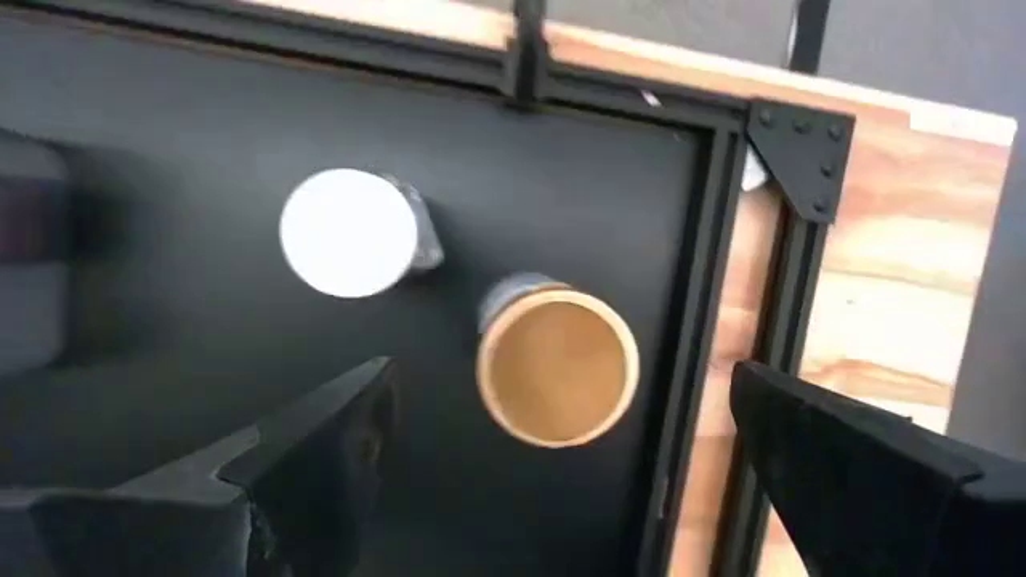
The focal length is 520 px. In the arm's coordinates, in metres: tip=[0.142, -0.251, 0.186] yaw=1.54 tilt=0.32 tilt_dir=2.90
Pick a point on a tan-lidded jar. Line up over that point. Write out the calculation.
Tan-lidded jar: pixel (555, 367)
Spot straight below the gripper: (530, 335)
Error right in the picture: about 0.009 m
Error up in the picture: about -0.012 m
Picture right, in the arm's axes = (cos(yaw), sin(yaw)) = (cos(1.54), sin(1.54)) = (0.031, 1.000)
Picture up, in the arm's axes = (-sin(yaw), cos(yaw)) = (-1.000, 0.031)
Move = error right * picture right + error up * picture up = 0.009 * (0.031, 1.000) + (-0.012) * (-1.000, 0.031) = (0.012, 0.009) m
Target = tip + move = (0.142, -0.251) + (0.012, 0.009) = (0.154, -0.242) m
Length of the move = sqrt(0.012^2 + 0.009^2) = 0.015 m
Lined up already (within 0.02 m)? 0.015 < 0.02, so yes
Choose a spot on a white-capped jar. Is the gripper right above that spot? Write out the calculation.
White-capped jar: pixel (350, 236)
Spot straight below the gripper: (530, 335)
Error right in the picture: about -0.065 m
Error up in the picture: about 0.036 m
Picture right, in the arm's axes = (cos(yaw), sin(yaw)) = (cos(1.54), sin(1.54)) = (0.031, 1.000)
Picture up, in the arm's axes = (-sin(yaw), cos(yaw)) = (-1.000, 0.031)
Move = error right * picture right + error up * picture up = -0.065 * (0.031, 1.000) + 0.036 * (-1.000, 0.031) = (-0.038, -0.064) m
Target = tip + move = (0.142, -0.251) + (-0.038, -0.064) = (0.104, -0.315) m
Length of the move = sqrt((-0.038)^2 + (-0.064)^2) = 0.074 m
Lined up (within 0.02 m)? 0.074 >= 0.02, so no
